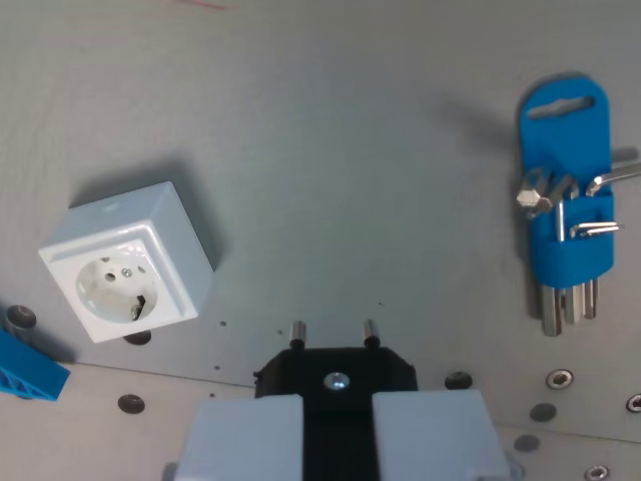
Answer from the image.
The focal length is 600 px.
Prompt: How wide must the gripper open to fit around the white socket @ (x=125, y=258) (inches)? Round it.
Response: approximately 3 inches

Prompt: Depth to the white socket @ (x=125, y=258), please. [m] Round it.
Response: approximately 0.30 metres

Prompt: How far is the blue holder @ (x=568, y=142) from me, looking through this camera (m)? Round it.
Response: approximately 0.32 metres

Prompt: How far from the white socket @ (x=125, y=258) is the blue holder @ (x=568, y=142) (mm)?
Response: approximately 235 millimetres

